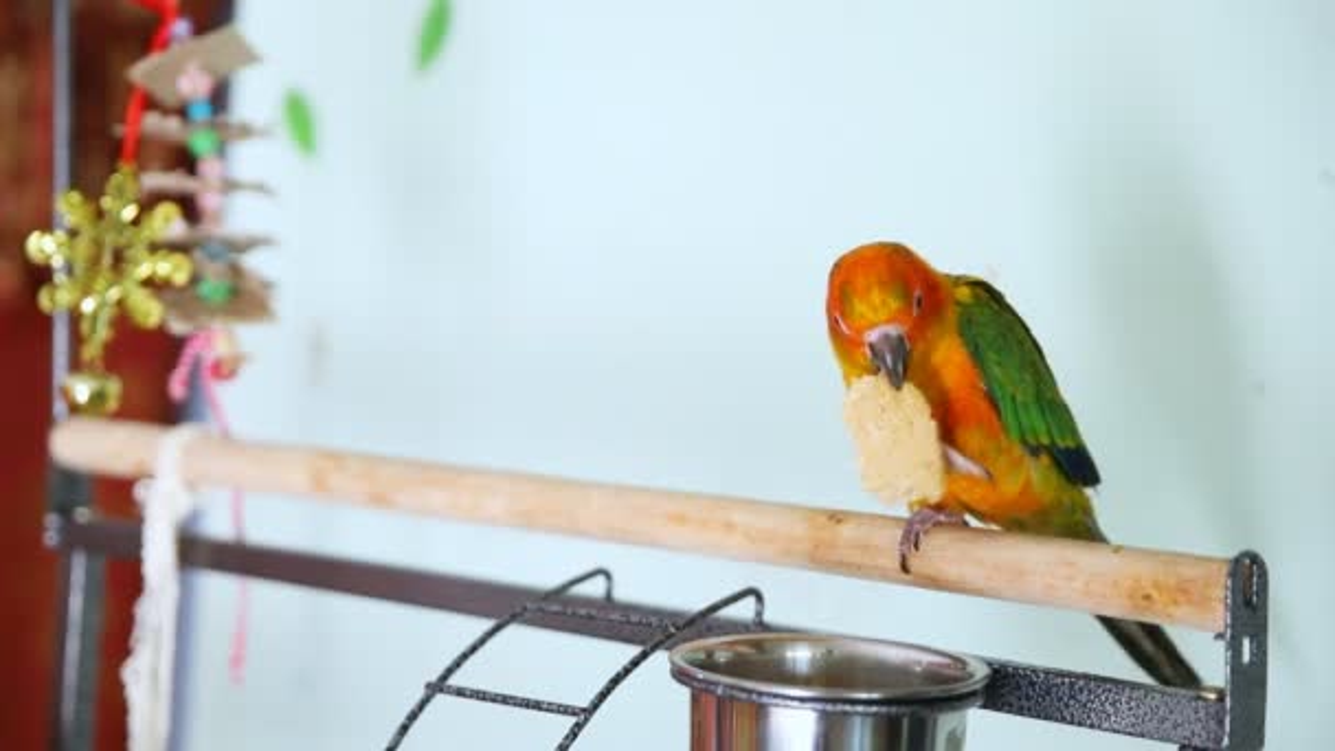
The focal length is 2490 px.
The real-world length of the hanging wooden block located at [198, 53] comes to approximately 0.2 ft.
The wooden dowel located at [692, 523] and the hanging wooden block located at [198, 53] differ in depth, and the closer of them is the wooden dowel.
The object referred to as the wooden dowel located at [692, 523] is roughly 1.7 ft long.
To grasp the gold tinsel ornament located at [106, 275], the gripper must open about 0.3 ft.
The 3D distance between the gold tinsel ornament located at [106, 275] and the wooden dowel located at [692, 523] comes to 1.3 ft.
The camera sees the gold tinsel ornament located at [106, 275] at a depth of 4.4 ft.
